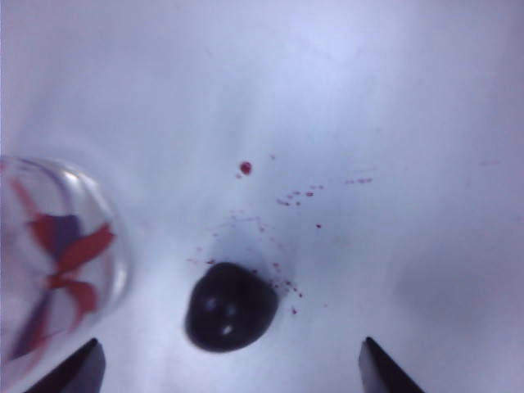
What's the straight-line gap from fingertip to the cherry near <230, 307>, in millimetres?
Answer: 14mm
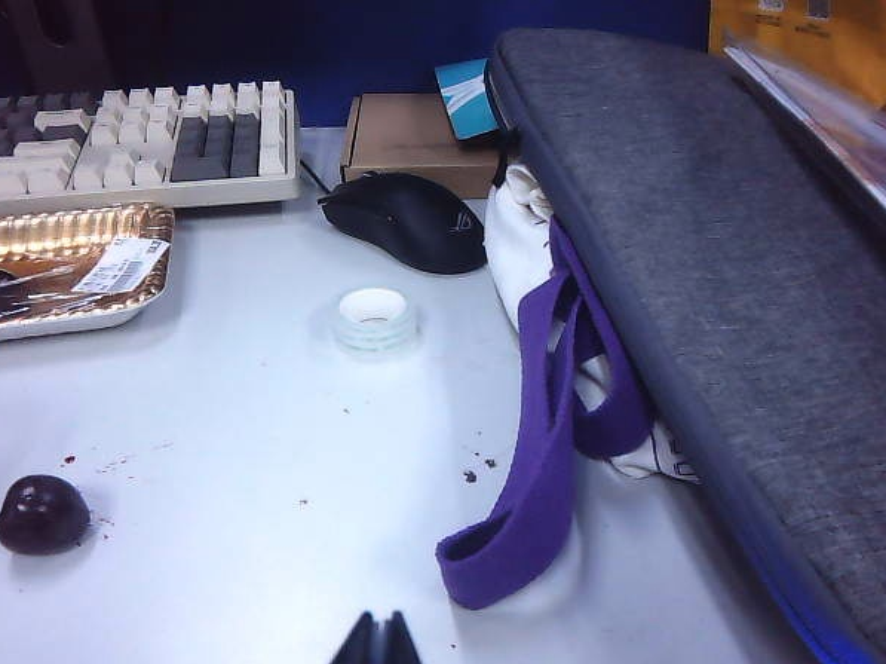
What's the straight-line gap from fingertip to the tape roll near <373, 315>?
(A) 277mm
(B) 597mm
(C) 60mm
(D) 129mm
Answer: (A) 277mm
